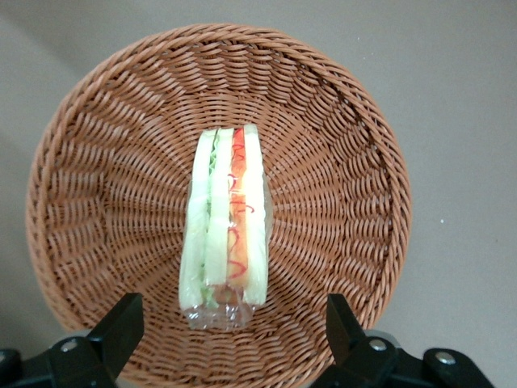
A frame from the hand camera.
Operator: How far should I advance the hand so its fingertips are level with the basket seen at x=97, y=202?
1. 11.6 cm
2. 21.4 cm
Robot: 1
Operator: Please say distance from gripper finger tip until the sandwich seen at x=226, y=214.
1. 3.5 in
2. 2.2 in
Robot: 2
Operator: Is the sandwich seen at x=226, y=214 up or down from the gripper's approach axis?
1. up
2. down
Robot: 1
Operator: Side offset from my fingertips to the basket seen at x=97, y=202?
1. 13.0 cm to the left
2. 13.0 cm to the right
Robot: 1
